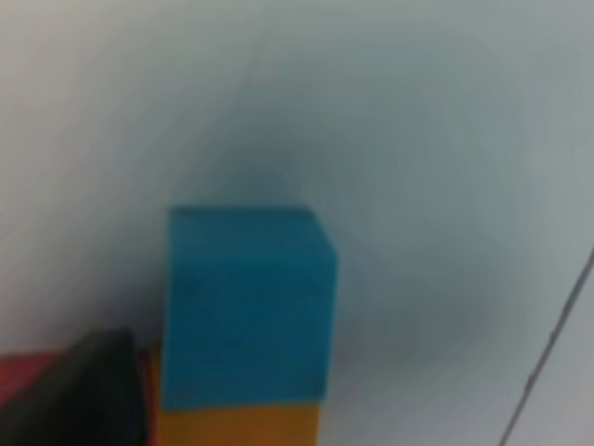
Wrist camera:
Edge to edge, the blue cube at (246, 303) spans 36mm.
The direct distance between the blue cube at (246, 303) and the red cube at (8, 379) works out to 69mm.
